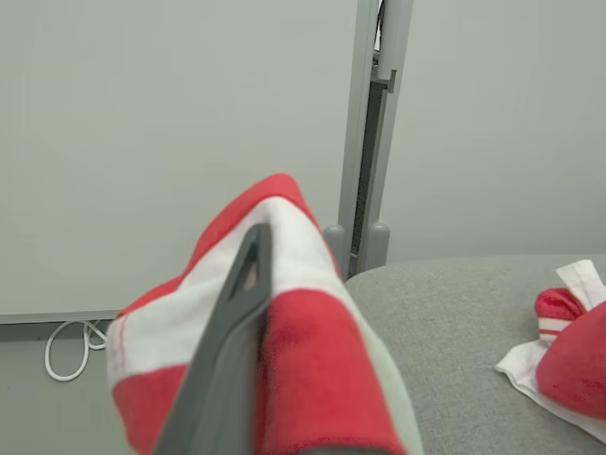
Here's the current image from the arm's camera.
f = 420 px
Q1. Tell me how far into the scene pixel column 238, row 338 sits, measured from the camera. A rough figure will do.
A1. 0.07 m

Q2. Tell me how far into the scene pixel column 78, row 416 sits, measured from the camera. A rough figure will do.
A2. 0.64 m

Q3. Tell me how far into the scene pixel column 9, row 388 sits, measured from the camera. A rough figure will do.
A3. 0.68 m

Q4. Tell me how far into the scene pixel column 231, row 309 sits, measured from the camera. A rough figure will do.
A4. 0.08 m

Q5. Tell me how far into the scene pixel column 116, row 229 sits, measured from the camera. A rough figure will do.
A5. 0.67 m

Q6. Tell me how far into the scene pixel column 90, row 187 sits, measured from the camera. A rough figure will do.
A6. 0.63 m

